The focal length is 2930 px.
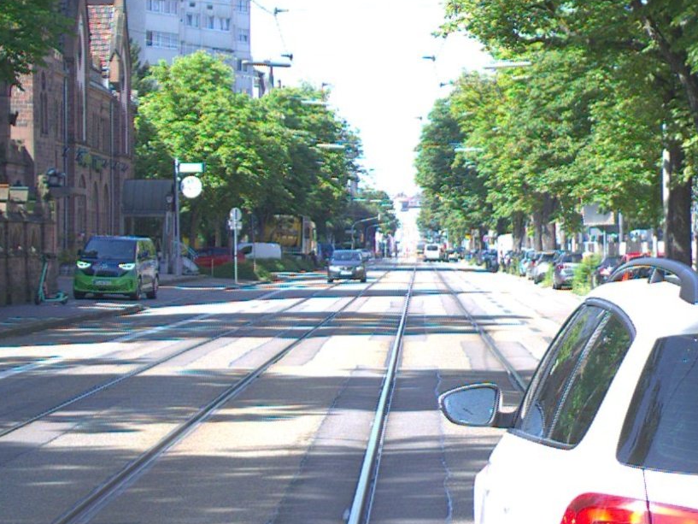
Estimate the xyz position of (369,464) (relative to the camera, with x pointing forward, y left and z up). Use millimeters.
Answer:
(19915, -142, -1370)

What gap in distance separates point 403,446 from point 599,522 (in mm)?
15864

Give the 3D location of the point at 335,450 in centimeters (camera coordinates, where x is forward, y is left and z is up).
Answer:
(2185, 10, -140)

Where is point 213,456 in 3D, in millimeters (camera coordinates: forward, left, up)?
(20703, 959, -1366)

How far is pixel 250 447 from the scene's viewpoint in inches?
848

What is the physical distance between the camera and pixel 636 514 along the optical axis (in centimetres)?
608

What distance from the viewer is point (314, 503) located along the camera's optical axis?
674 inches

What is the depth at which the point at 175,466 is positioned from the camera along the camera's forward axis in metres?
19.9

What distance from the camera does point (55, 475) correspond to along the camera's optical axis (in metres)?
19.0

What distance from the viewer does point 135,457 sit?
67.8 ft

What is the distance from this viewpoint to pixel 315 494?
17.8 meters

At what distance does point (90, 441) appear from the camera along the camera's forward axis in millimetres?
22941

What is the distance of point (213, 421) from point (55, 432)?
5.89ft

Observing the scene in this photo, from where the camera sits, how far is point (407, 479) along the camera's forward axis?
1932 cm

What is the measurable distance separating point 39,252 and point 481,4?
52.9ft
